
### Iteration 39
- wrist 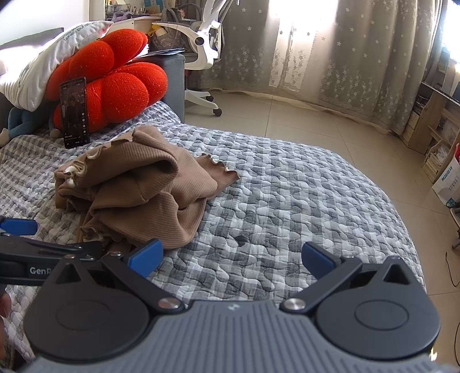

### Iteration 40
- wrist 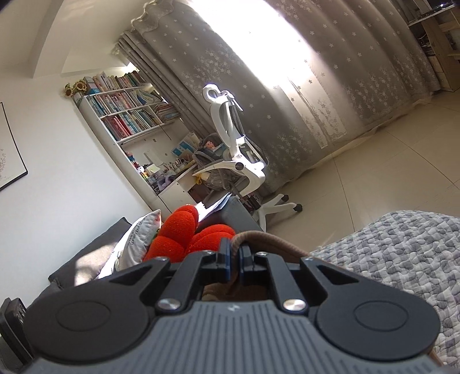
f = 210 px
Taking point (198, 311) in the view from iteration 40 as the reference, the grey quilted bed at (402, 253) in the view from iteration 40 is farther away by 0.223 metres.
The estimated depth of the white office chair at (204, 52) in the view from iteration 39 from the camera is 1.047 metres.
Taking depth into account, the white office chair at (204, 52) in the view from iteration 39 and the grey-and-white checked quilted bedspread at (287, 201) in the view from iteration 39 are 1.128 metres apart.
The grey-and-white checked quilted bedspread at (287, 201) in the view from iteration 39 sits 0.310 metres from the camera.
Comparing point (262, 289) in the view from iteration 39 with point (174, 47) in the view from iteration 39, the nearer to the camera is point (262, 289) in the view from iteration 39.
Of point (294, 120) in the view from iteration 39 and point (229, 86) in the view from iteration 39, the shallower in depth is point (294, 120) in the view from iteration 39.
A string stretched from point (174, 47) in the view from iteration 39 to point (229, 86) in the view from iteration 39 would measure 0.883 metres.
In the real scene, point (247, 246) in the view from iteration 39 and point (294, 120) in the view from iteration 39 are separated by 1.541 metres, point to point.
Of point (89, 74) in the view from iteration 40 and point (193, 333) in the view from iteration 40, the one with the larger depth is point (89, 74) in the view from iteration 40.
